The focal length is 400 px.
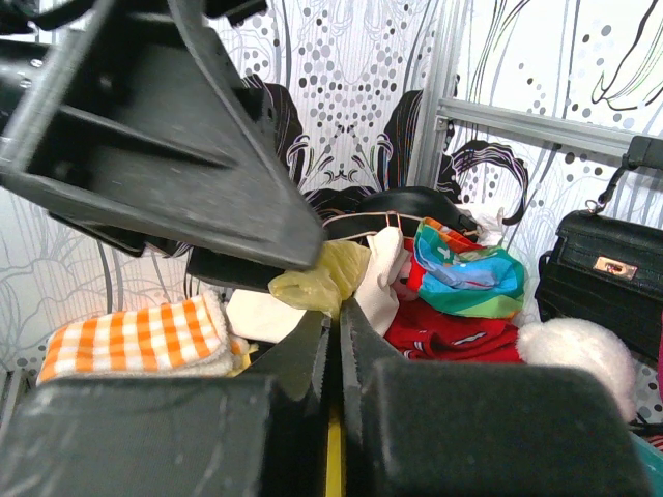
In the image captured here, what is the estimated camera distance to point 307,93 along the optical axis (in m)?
0.671

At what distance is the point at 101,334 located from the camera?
60.4 cm

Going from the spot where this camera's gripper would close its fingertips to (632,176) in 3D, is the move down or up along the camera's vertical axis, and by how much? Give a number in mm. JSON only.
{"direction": "up", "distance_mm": 119}

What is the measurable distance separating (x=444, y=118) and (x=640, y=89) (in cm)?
32.2

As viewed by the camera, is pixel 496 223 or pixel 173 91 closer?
pixel 173 91

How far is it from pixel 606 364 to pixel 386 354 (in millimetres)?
480

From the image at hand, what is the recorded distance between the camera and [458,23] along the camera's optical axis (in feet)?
2.308

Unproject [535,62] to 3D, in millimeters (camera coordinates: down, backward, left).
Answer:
(-290, -603, -306)

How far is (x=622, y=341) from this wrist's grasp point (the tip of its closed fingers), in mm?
486

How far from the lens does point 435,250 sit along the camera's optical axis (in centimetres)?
65.2

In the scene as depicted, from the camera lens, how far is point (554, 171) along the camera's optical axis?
0.604 m

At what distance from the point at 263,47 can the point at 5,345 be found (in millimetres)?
612

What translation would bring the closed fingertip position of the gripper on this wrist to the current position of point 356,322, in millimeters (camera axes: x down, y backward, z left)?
(1, 37, -7)

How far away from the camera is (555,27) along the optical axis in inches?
22.33

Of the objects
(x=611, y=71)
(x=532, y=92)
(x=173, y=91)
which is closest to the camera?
(x=173, y=91)

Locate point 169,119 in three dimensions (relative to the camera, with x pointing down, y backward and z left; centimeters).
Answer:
(-4.4, -13.0, 5.3)

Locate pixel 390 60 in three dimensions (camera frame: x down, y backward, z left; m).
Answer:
(-0.345, -0.713, -0.101)

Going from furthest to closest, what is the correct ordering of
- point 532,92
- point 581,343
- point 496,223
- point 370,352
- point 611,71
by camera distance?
point 496,223
point 532,92
point 611,71
point 581,343
point 370,352

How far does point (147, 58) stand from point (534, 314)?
0.675 meters

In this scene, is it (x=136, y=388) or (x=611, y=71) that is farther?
(x=611, y=71)

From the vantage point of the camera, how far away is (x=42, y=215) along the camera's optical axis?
568 mm

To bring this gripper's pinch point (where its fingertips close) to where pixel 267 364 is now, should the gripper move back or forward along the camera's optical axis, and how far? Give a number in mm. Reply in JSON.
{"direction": "back", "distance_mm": 66}

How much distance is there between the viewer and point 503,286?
2.140 ft

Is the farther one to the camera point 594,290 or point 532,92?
point 532,92

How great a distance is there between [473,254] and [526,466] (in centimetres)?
71.2

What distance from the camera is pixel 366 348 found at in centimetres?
9.3

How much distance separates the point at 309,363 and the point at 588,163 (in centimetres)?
61.6
